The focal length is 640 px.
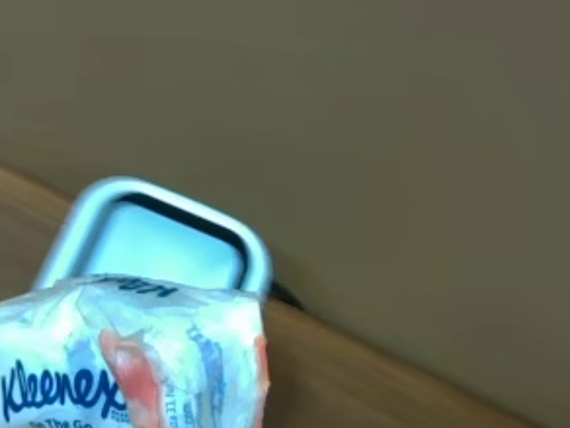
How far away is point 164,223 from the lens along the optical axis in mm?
274

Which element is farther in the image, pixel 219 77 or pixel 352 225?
pixel 352 225

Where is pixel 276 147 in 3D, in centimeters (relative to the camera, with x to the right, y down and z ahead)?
(-0.5, -3.1, 31.0)

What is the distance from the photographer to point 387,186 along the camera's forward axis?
309 millimetres

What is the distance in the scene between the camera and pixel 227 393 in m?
0.095

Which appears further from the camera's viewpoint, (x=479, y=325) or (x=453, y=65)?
(x=479, y=325)

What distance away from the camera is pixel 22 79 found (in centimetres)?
32.0

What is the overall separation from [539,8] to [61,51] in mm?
207

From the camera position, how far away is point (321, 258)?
13.85 inches

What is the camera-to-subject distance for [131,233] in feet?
0.877

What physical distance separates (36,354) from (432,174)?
8.94 inches

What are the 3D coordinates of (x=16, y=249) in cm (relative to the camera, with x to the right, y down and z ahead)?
(-14.9, 1.9, 33.5)

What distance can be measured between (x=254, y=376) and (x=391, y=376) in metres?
0.297

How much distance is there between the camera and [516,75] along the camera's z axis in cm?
26.0

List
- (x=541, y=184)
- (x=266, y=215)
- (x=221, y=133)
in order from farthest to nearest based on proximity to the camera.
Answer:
(x=266, y=215), (x=221, y=133), (x=541, y=184)

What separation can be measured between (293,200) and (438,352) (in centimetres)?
13.2

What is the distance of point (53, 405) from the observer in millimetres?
100

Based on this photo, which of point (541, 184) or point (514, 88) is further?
point (541, 184)

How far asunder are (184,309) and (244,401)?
17mm

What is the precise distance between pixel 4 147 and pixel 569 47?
28.7 cm

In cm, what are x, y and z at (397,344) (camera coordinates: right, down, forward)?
(6.5, 7.8, 38.4)

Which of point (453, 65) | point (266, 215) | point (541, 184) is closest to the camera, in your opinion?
point (453, 65)

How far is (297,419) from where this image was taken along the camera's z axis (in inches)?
13.27
